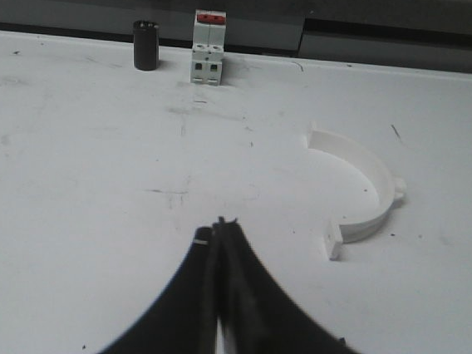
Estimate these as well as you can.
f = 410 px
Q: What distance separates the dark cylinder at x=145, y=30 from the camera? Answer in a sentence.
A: The dark cylinder at x=145, y=30 lies at roughly 18.4 in from the camera.
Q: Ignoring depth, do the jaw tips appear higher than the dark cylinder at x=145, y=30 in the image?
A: No.
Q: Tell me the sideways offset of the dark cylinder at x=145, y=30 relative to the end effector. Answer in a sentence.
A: The lateral move that lines the hand up with the dark cylinder at x=145, y=30 is 3.2 in to the left.
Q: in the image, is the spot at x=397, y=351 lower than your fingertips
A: Yes.
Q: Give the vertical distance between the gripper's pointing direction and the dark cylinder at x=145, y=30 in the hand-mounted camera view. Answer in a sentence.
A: The up/down offset of the dark cylinder at x=145, y=30 from the tool axis, in the tool frame, is 1.1 in up.
